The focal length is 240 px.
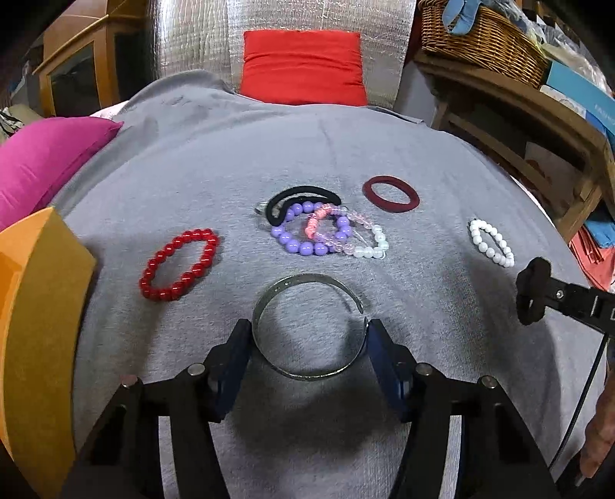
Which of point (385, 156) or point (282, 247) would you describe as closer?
point (282, 247)

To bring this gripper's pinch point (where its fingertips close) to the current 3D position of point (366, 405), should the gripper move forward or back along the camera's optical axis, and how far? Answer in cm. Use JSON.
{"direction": "back", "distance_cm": 3.2}

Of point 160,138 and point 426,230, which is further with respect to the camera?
point 160,138

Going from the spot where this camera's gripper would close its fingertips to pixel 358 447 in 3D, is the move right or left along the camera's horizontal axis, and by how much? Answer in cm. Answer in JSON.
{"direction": "right", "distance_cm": 2.4}

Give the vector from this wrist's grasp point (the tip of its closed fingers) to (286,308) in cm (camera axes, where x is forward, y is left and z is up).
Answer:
(0.3, 1.2, 1.0)

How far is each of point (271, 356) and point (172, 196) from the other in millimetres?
181

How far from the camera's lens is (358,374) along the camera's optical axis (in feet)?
0.359

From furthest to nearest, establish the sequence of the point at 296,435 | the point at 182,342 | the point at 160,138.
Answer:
1. the point at 160,138
2. the point at 182,342
3. the point at 296,435

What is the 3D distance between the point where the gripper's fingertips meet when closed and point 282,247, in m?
0.059

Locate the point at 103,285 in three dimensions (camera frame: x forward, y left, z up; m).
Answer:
(0.131, 0.156, -0.016)

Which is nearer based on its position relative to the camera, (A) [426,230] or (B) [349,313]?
(B) [349,313]

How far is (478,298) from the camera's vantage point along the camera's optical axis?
143 millimetres

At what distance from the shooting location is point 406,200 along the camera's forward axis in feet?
0.675

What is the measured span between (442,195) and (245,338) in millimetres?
247

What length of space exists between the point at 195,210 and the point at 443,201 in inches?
9.73

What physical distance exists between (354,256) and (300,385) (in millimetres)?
91

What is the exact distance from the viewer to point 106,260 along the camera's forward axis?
0.481 feet

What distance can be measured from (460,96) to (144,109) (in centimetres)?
113.5

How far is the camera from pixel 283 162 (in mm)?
240

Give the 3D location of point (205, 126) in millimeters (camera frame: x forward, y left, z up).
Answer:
(331, 176, 238)

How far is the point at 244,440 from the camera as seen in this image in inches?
3.38

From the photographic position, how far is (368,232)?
0.175m

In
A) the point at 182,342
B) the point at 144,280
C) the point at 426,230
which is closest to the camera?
the point at 182,342

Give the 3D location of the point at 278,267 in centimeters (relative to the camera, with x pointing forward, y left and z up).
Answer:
(15.2, 1.9, -0.2)

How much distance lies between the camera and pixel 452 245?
17.6 centimetres

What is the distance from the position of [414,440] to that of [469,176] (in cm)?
38.6

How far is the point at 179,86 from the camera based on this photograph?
0.376 m
